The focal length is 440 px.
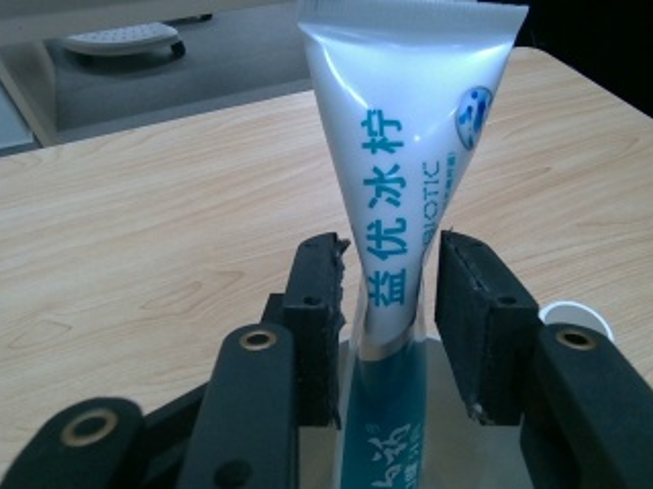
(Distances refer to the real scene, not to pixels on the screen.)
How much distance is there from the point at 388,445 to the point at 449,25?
8.7cm

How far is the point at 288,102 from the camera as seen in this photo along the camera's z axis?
0.406 m

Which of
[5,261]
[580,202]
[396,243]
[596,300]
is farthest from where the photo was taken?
[580,202]

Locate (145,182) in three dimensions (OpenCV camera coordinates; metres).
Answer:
(-0.135, -0.047, 0.336)

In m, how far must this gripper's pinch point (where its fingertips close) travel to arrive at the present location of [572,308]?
0.064

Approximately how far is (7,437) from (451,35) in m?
0.256

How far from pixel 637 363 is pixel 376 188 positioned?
227 millimetres

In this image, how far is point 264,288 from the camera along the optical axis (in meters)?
0.268

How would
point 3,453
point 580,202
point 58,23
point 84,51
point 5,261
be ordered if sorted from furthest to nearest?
point 84,51
point 58,23
point 580,202
point 5,261
point 3,453

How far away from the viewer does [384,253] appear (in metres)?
0.088

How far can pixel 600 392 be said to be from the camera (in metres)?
0.057

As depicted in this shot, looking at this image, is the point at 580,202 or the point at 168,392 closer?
the point at 168,392

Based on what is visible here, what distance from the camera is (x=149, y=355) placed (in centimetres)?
24.1

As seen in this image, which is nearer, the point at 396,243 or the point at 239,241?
the point at 396,243

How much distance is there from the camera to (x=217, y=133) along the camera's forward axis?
0.376 meters

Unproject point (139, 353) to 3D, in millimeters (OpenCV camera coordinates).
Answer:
(-101, 59, 242)

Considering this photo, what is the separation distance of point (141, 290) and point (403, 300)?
21.9cm

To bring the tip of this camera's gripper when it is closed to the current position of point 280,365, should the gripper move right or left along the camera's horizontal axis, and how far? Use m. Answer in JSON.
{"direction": "left", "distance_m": 0.020}

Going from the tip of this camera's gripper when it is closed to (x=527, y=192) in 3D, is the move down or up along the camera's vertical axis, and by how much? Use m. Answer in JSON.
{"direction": "up", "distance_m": 0.046}

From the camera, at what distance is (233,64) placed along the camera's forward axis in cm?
174.4

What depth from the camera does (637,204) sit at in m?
0.310

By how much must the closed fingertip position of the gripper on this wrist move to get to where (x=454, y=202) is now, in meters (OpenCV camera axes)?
(0.078, -0.038, 0.203)

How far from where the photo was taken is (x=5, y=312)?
261mm

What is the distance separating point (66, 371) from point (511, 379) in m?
0.237

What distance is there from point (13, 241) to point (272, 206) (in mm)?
172

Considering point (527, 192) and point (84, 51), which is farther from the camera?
point (84, 51)

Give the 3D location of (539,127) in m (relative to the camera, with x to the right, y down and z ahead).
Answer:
(0.185, -0.102, 0.377)
